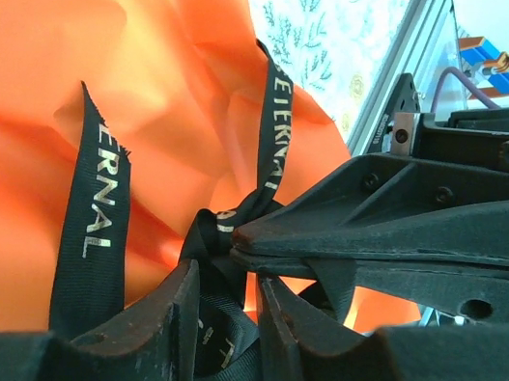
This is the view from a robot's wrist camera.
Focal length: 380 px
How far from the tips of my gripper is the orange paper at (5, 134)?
About 3.6 inches.
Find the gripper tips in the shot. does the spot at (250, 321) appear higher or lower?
Lower.
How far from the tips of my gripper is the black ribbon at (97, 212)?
About 2.1 inches.
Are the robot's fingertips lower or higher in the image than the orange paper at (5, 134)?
Lower.
